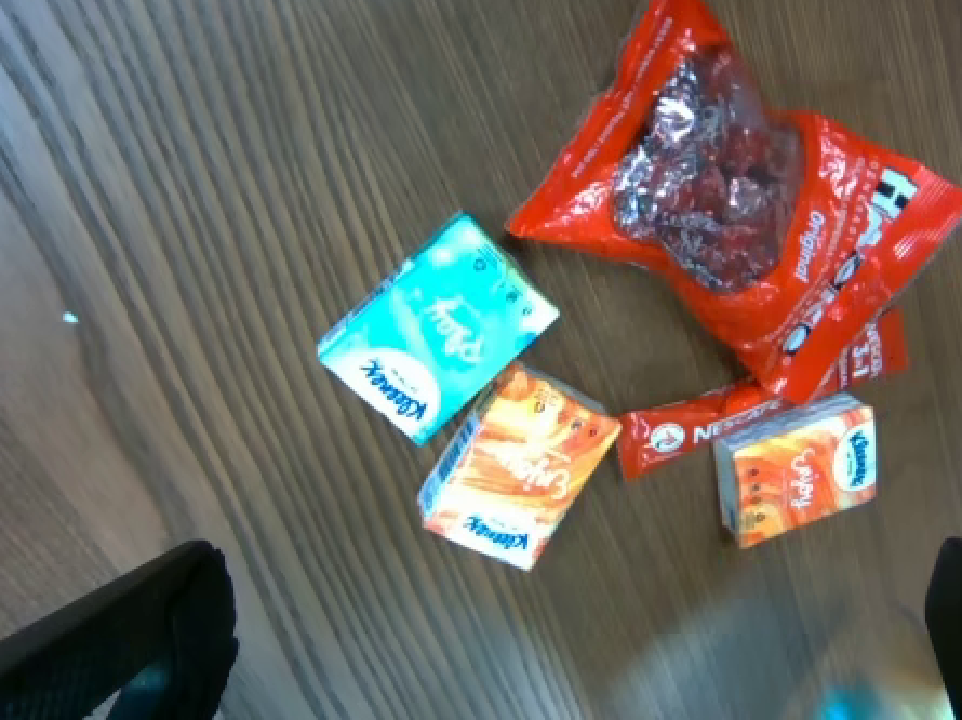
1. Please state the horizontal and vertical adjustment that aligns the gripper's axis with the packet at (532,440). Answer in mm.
19 millimeters left / 86 millimeters down.
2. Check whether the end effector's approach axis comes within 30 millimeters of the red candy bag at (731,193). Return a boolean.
False
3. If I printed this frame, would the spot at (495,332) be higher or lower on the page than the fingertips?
Higher.
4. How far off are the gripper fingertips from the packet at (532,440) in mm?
Around 180 millimeters.
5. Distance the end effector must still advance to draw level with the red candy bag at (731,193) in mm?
Around 190 millimeters.
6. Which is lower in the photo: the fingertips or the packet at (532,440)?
The fingertips.
